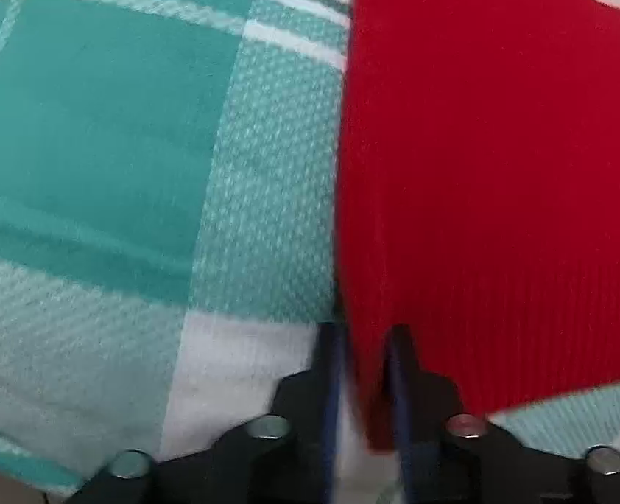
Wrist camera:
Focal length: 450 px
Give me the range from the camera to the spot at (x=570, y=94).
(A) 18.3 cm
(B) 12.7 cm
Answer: B
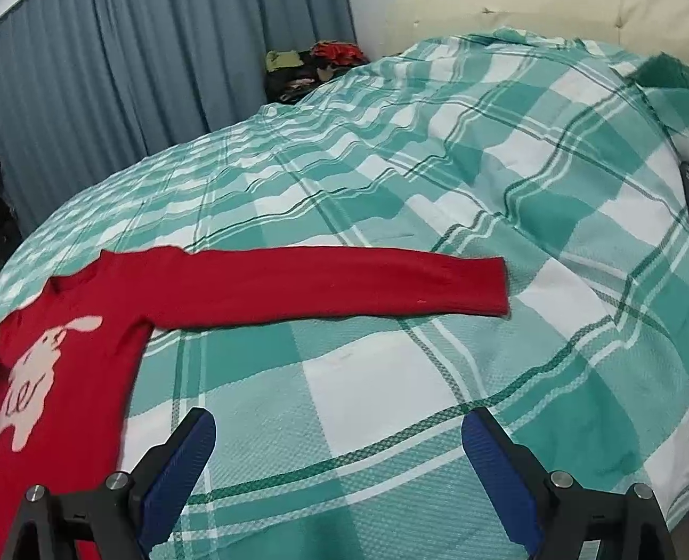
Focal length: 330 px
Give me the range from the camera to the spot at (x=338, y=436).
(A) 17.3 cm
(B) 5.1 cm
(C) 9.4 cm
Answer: A
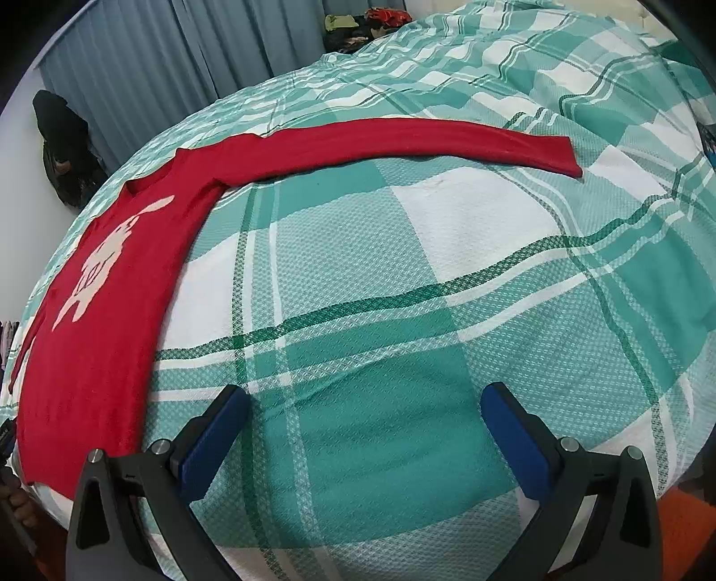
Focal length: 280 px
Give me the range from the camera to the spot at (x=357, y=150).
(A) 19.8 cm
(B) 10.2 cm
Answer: A
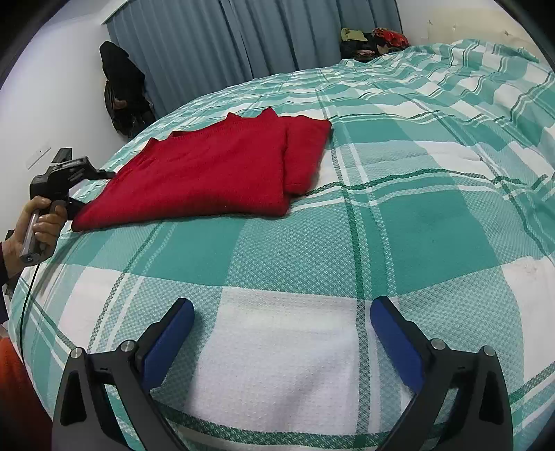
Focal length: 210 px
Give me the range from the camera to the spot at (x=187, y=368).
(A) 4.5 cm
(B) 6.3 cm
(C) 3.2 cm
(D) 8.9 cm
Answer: D
